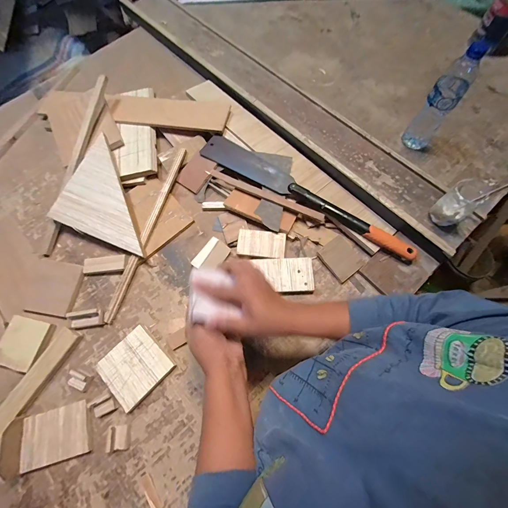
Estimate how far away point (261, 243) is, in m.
0.606
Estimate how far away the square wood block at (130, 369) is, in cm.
53.1
